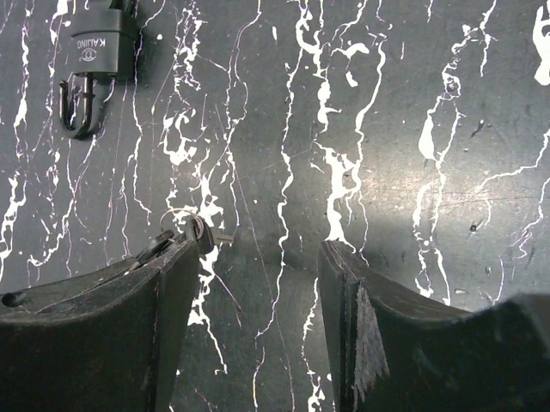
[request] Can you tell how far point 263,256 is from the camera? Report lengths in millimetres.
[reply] 243 mm
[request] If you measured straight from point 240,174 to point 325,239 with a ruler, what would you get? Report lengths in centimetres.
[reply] 7.9 cm
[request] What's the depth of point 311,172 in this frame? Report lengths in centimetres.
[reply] 23.3 cm
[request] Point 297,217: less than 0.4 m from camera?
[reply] yes
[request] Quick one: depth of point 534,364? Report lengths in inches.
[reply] 1.4 in
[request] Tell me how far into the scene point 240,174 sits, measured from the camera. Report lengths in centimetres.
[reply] 25.1 cm
